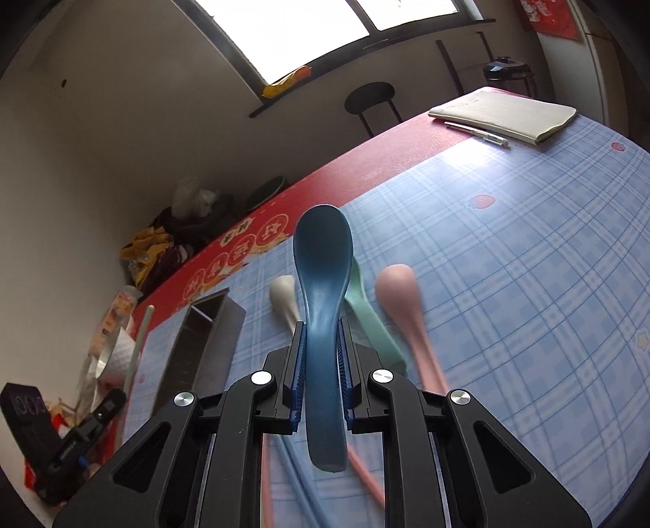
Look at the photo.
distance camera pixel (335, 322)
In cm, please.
approximately 11.8 cm
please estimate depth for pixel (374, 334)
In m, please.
approximately 0.173 m
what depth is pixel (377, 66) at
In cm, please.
approximately 87.0 cm
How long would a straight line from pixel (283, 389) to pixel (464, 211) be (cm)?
approximately 23.2 cm
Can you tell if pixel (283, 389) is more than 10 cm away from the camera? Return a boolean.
false
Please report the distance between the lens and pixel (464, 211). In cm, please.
approximately 21.7 cm
